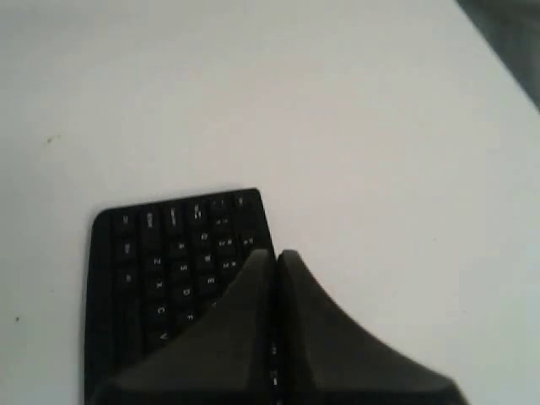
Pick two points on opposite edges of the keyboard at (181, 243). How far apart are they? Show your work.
True span ≈ 16.0 cm
Endpoints: (86, 312), (256, 191)
Span in pixels = √((256 - 86)² + (312 - 191)²) = 209 px
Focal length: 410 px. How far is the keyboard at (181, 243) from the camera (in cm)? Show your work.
Depth = focal length · true span / span in pixels = 410 · 16.0 / 209 = 31.4 cm
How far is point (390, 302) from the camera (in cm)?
35.0
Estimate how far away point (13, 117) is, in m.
0.393
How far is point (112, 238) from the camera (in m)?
0.326
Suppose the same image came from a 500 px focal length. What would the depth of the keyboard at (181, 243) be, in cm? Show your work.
Depth = focal length · true span / span in pixels = 500 · 16.0 / 209 = 38.3 cm
